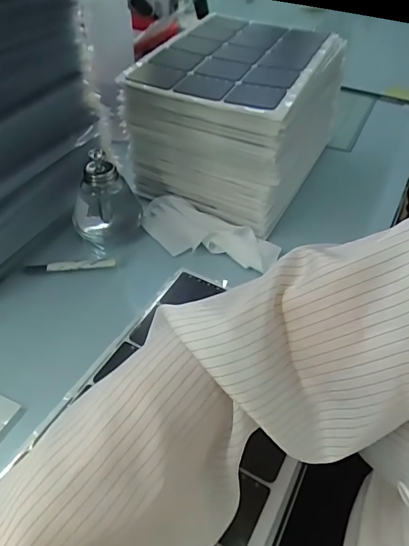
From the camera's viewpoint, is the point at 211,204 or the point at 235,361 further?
the point at 211,204

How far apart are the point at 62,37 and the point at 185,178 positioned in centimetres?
20.4

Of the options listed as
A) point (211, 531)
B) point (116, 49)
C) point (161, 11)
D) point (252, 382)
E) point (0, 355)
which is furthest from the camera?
point (161, 11)

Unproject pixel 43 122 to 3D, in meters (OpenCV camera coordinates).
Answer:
(-0.186, -0.174, 0.502)

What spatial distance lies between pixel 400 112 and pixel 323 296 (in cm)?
64.9

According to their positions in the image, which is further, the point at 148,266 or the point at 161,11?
the point at 161,11

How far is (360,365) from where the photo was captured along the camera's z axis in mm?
219

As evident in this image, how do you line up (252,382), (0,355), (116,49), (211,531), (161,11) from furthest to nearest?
1. (161,11)
2. (116,49)
3. (0,355)
4. (211,531)
5. (252,382)

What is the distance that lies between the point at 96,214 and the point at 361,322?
14.72 inches

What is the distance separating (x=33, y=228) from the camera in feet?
1.611

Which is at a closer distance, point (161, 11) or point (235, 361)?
point (235, 361)

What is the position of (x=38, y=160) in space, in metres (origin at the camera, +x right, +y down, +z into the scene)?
(-0.187, -0.127, 0.488)

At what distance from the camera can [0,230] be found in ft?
1.465

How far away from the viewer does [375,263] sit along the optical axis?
0.216 meters

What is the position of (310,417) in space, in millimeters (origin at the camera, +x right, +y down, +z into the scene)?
(59, 80, 241)

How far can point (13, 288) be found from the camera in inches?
18.87

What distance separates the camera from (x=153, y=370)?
0.785 feet

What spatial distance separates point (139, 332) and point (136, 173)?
0.236 m

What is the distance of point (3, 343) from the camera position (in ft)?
1.584

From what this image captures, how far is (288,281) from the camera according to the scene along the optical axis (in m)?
0.242

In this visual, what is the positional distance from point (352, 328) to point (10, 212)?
380mm

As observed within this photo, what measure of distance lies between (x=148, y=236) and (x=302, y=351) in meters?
0.331

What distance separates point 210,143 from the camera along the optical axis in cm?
47.9
